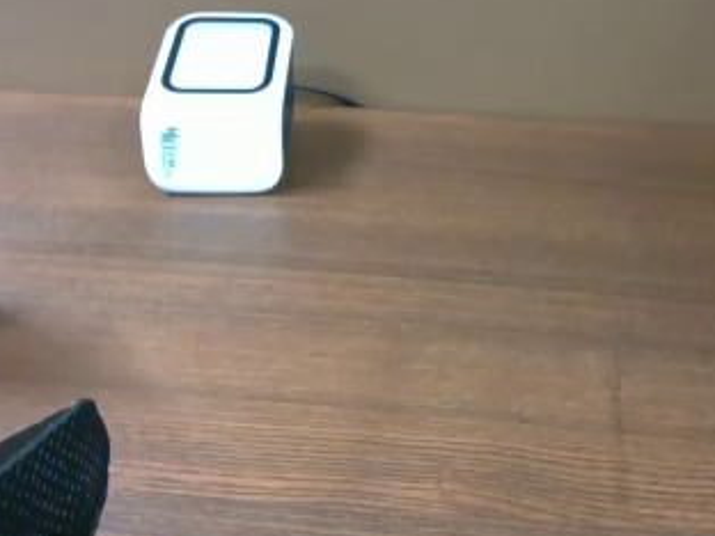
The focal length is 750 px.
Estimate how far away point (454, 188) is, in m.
0.516
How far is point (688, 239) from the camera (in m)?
0.472
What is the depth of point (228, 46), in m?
0.516
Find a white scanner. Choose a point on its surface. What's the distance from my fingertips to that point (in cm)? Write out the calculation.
Where the fingertips would meet: pixel (465, 446), depth: about 9.5 cm
White scanner: pixel (216, 97), depth: about 48.0 cm
Ahead = object depth - fingertip depth = 48.0 - 9.5 = 38.5 cm
Right of the fingertips: about -16.2 cm
Down from the fingertips: about -8.4 cm
Distance = sqrt(ahead^2 + right^2 + down^2) = sqrt(38.5^2 + (-16.2)^2 + (-8.4)^2) = 42.6 cm
